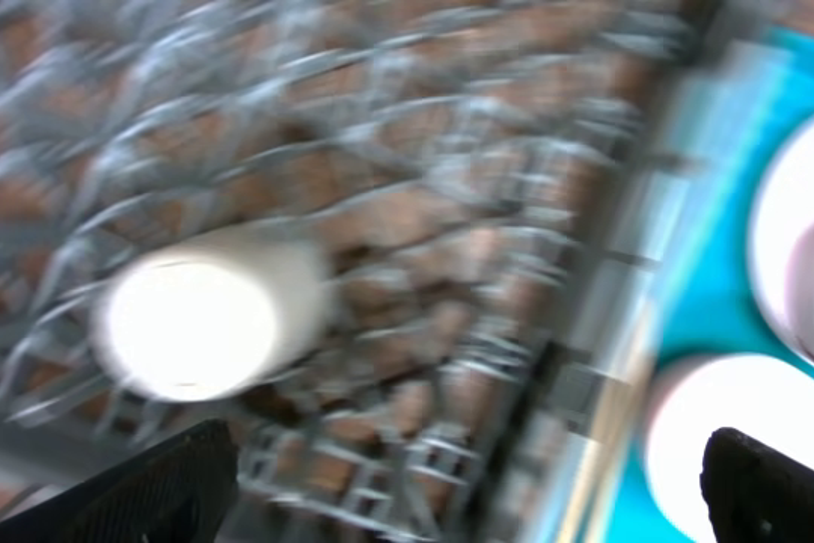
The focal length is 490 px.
> Should the camera pan left to bring the white cup to the centre of the shot?
yes
> Which direction, left or right, do you sweep the white cup to get it farther from the gripper, as the camera sees it?
left
